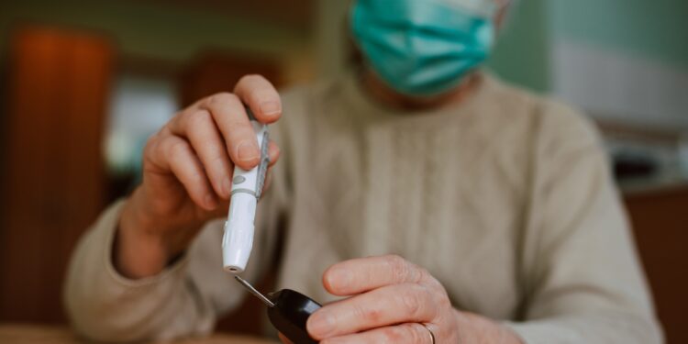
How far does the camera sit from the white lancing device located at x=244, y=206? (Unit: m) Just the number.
0.435
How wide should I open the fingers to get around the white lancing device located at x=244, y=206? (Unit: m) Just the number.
0.015
